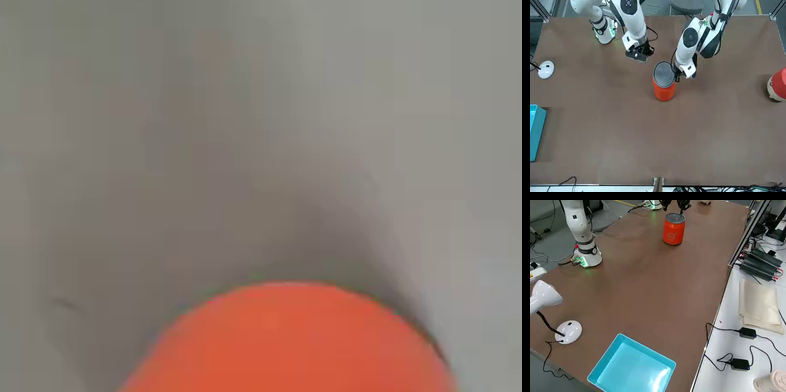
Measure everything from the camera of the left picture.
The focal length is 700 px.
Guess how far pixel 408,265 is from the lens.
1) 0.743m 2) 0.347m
2
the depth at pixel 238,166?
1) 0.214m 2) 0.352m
2
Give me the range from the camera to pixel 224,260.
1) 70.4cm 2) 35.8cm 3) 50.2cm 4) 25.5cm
2
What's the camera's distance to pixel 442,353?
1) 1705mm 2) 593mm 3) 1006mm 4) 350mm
4
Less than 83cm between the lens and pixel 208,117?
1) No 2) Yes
2
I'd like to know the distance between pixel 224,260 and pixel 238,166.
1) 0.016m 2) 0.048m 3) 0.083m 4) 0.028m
2
